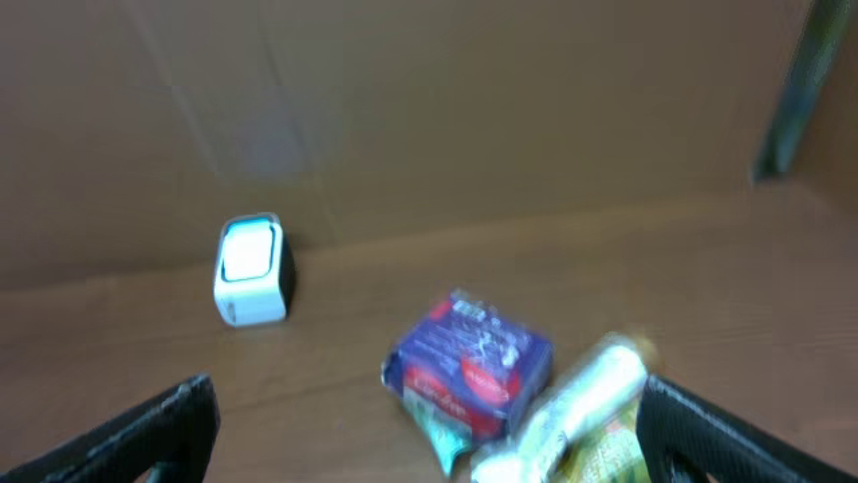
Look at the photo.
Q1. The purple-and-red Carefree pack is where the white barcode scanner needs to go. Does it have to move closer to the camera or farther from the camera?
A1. closer

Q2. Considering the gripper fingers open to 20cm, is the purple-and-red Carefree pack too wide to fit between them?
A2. no

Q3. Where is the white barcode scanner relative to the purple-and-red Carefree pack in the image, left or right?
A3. left

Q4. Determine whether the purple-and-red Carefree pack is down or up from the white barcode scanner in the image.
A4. down

